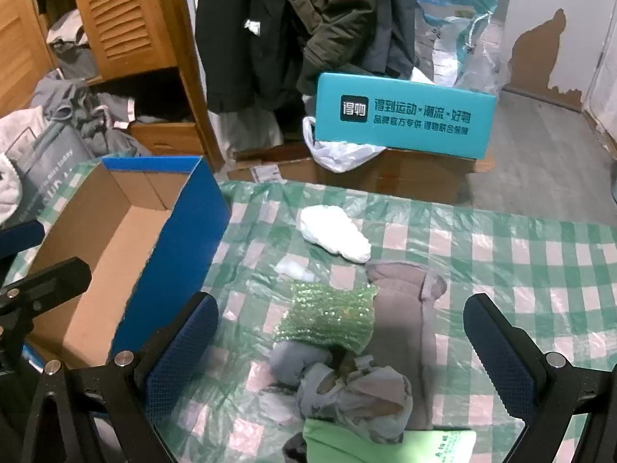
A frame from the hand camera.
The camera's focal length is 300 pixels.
the white crumpled cloth at (335, 234) width ... 5.0 centimetres
more distant of the worktop at (546, 248) / the teal box at (404, 118) ... the teal box
distant one of the small white scrap at (294, 270), the light green sock at (392, 460) ... the small white scrap
